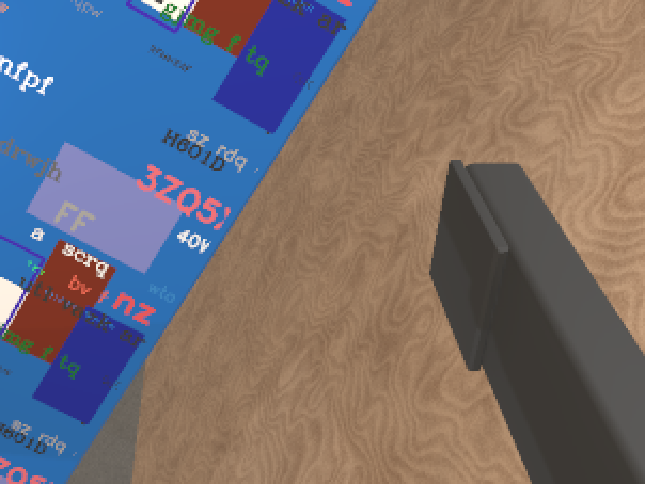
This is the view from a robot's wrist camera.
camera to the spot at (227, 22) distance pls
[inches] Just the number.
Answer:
17
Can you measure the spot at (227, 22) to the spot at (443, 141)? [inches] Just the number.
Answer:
12
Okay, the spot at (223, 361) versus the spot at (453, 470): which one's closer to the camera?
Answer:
spot at (453, 470)
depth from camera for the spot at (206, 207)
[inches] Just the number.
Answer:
18
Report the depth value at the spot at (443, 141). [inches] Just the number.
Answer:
27
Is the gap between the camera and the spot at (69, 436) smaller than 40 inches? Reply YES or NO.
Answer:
YES.
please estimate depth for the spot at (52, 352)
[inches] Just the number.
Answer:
19
